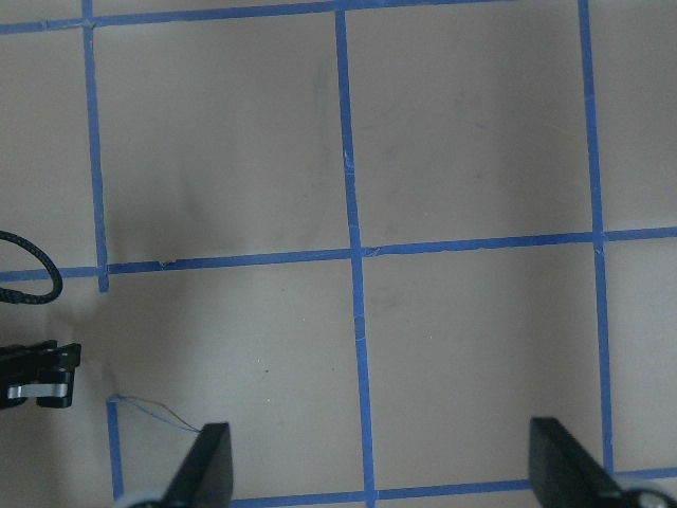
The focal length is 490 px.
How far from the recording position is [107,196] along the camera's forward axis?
1.570 feet

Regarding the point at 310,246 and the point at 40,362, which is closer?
the point at 40,362

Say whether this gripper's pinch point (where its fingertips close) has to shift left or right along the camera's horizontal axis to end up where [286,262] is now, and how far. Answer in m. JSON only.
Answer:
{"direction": "left", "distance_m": 0.065}

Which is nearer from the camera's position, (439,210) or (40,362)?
(40,362)

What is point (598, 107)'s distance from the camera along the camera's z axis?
0.482 m

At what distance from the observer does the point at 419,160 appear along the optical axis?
482 mm

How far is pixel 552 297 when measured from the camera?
486 millimetres

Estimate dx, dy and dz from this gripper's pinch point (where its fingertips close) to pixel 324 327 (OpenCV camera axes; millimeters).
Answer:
(-28, 15, 324)

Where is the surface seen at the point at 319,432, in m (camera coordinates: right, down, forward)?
(-0.020, 0.176, 0.486)

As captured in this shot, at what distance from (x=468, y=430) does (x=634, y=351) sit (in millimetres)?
183

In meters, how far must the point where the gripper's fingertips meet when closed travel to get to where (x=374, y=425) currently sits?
0.345

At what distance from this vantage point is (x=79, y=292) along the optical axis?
480 mm

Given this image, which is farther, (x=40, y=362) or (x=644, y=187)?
(x=644, y=187)

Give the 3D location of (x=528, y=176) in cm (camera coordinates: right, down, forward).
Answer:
(18.4, -7.6, 48.3)

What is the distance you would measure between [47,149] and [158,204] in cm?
12.0

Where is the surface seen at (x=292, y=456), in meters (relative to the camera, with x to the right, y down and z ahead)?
(-0.048, 0.200, 0.486)

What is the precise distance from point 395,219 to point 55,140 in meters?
0.339

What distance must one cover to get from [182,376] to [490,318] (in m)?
0.308

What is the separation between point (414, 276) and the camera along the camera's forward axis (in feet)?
1.587

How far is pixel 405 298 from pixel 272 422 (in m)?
0.179

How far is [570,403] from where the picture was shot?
48.8 centimetres

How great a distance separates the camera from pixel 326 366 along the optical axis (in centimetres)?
48.5

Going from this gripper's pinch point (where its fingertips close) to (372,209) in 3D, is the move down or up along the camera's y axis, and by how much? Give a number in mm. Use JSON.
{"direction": "up", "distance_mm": 102}

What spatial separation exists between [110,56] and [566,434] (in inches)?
19.95

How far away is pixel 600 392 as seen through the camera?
0.488 metres
